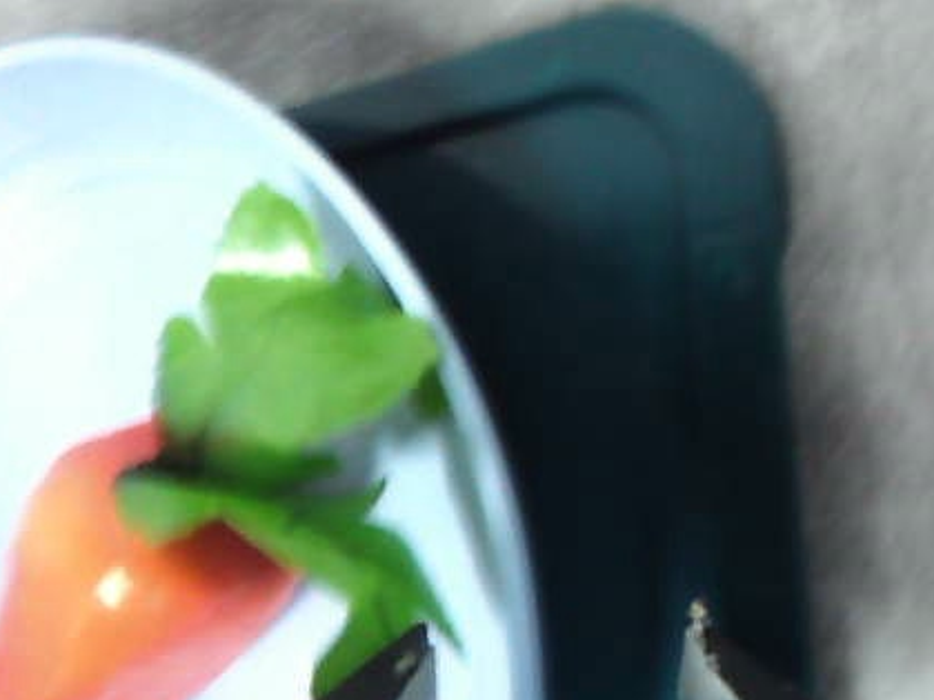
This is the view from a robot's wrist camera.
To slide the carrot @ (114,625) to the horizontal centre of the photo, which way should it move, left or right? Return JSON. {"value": "right"}
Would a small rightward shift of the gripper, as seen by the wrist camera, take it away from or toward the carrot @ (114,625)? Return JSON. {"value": "away from"}
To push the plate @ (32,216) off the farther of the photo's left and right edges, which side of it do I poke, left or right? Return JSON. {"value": "left"}
